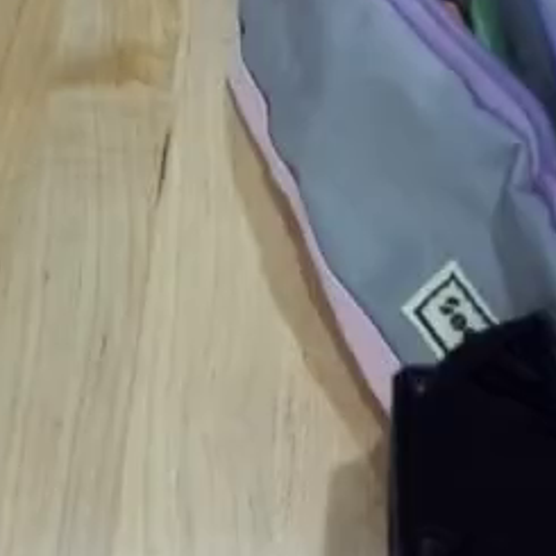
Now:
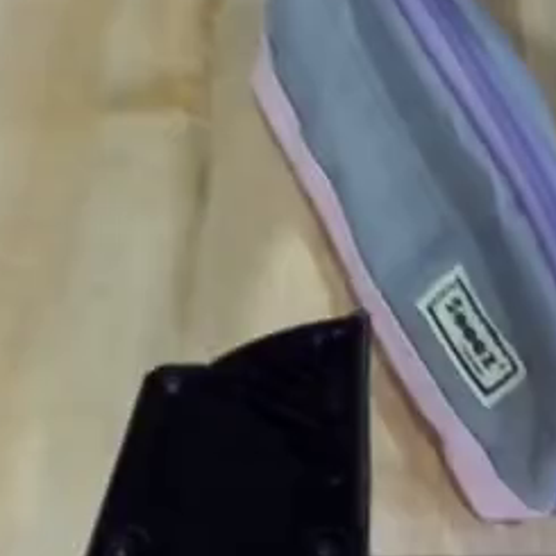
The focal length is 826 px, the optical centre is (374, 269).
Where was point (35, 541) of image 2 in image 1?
out of view
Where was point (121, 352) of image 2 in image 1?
[66, 347]
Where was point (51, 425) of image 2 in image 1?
out of view
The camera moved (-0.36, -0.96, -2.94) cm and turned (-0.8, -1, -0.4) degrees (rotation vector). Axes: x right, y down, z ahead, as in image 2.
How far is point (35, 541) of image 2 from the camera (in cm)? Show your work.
Match in image 1: out of view, so can't triangulate
Depth ≈ 27.2 cm
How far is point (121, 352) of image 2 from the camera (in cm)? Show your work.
Match in image 1: (66, 347)
Lens distortion: small
With the camera's turn undone = (66, 347) rotated by (0.8, 1, 0.4) degrees = (82, 333)
Shift in x = 82 - 121 = -39 px
Pixels from centre = 82 - 374 = -292 px
Depth = (focal length · move right - pixels from centre · move ahead) / shift = (826 · (-0.36) - (-292) · (-2.94)) / (-39) = (-297.36 - 858.48) / (-39) = -1155.84 / (-39) = 29.6 cm
